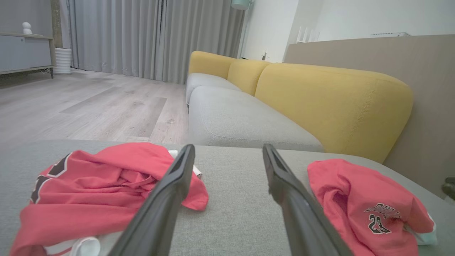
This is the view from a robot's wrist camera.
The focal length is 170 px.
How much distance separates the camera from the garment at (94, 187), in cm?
Looks like 18.8 cm.
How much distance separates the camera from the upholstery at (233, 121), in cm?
Looks like 73.0 cm.
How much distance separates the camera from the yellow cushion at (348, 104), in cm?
Looks like 73.2 cm.
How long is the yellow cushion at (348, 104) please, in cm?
109.2 cm, roughly.
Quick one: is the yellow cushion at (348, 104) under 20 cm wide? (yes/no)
no
